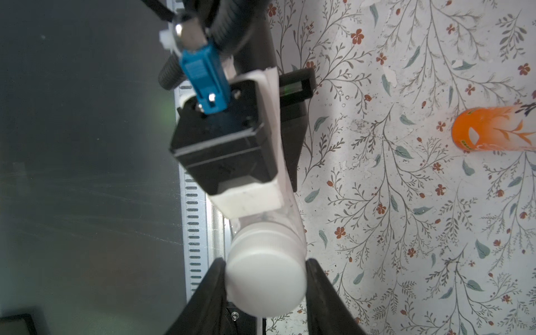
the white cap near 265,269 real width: 34 mm
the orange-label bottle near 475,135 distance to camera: 252 mm
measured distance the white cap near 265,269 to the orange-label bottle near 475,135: 342 mm
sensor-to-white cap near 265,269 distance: 78 mm
